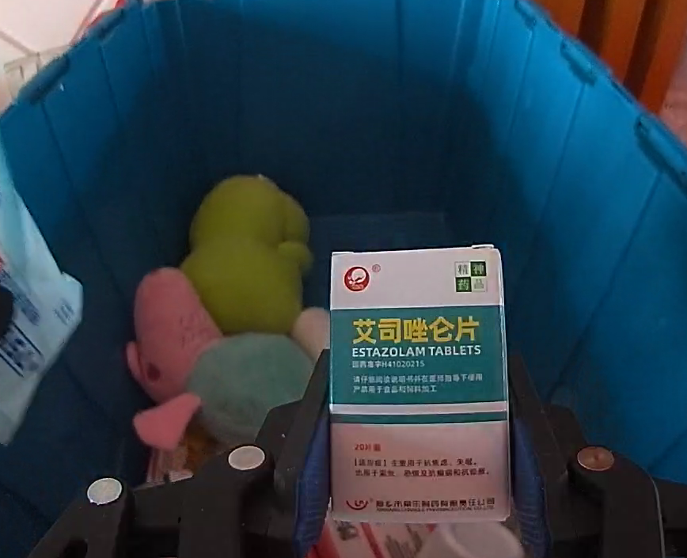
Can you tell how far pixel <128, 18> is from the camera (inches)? I'd say 15.2 in.
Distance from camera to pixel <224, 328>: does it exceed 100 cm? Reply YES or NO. NO.
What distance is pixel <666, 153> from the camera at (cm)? About 19.9 cm from the camera.
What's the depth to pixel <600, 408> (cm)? I'd estimate 25.6 cm.
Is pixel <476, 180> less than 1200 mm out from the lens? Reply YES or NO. YES.
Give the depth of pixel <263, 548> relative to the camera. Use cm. Close to 6.9 cm.
